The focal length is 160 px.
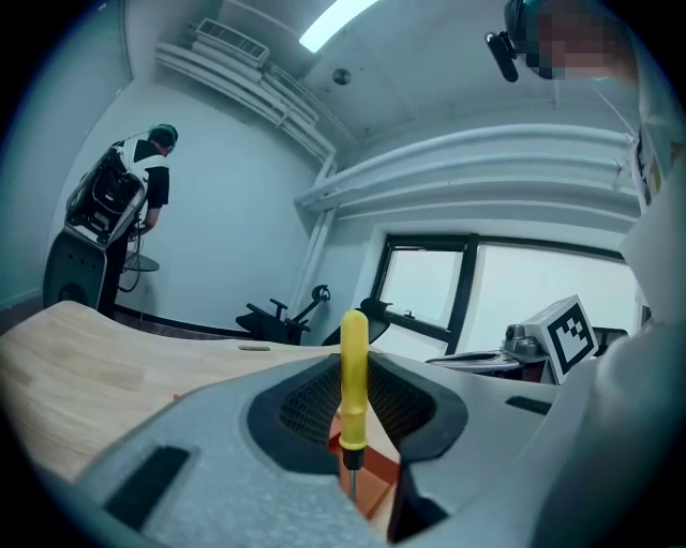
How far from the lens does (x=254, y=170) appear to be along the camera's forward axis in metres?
1.674

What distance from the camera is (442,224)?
1.258m

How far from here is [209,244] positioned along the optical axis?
1.485 m

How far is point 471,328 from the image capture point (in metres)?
1.090

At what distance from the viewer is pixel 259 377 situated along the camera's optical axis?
70mm

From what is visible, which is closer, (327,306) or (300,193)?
(327,306)

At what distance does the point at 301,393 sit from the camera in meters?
0.065

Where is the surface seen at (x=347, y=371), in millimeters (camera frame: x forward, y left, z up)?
(98, 0, -65)

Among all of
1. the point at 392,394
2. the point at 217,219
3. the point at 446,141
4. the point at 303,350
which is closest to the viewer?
the point at 392,394

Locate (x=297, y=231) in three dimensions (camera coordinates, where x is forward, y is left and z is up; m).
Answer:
(2.232, 0.728, 0.612)

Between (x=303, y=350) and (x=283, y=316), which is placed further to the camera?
(x=283, y=316)

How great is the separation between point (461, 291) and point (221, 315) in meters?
2.533

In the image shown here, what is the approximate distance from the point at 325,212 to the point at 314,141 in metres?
1.007

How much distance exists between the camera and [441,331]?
47.85 inches

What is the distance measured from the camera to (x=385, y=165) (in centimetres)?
108.7

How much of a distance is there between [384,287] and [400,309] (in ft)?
1.027

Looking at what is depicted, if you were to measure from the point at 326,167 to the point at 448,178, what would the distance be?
1.490m

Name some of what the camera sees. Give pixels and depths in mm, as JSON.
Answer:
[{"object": "screwdriver", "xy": [354, 375], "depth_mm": 98}]
